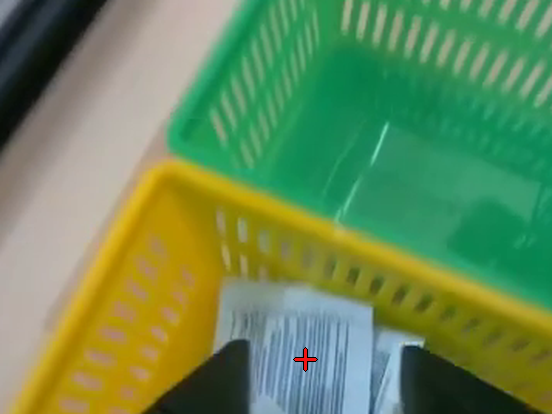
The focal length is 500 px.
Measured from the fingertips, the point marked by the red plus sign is 4.4 cm away.
